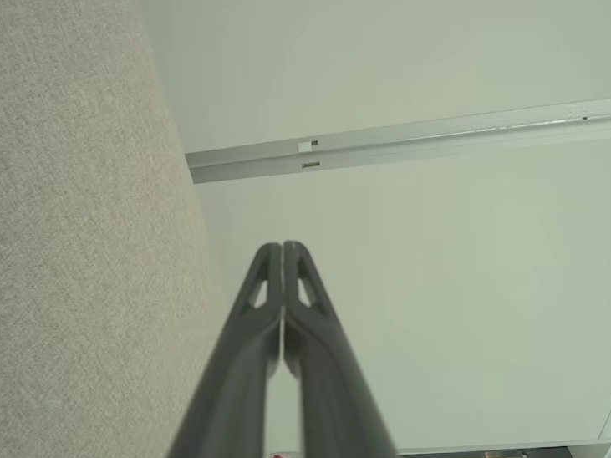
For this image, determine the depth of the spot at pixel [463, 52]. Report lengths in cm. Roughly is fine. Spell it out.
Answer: Sixty-four centimetres.
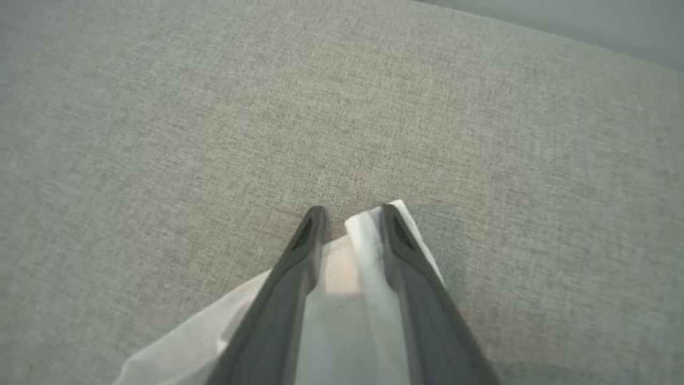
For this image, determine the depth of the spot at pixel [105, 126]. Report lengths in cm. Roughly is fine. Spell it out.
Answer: Twelve centimetres.
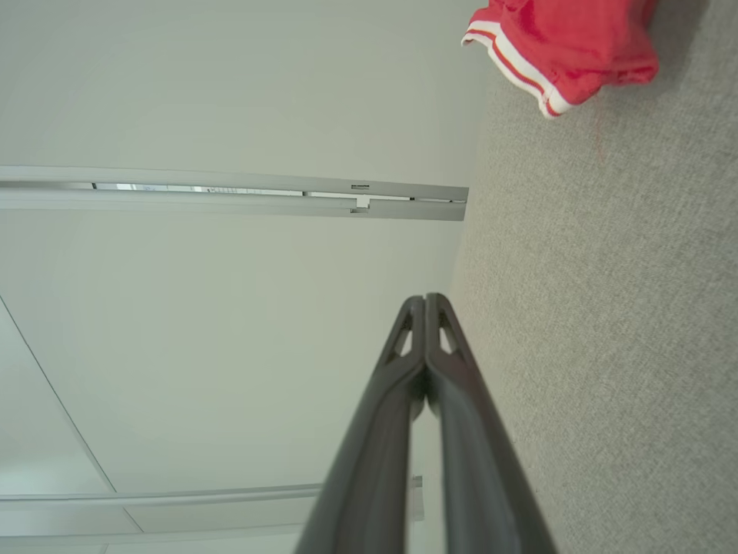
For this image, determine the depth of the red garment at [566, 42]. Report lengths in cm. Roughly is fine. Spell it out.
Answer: Fifteen centimetres.
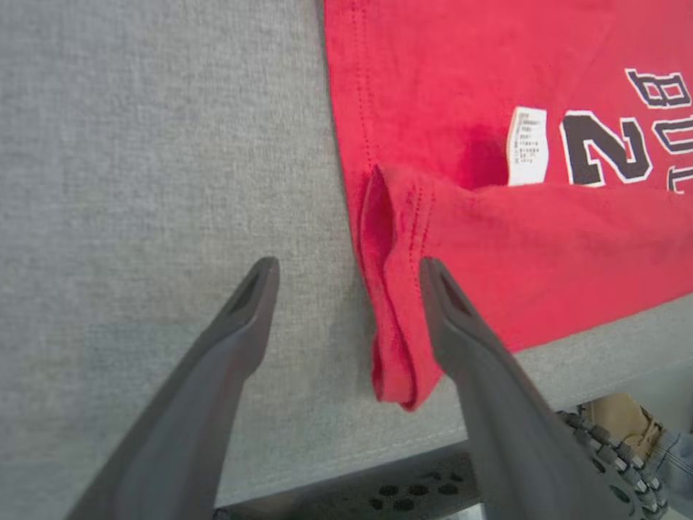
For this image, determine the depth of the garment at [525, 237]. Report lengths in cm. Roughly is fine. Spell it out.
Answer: Sixteen centimetres.
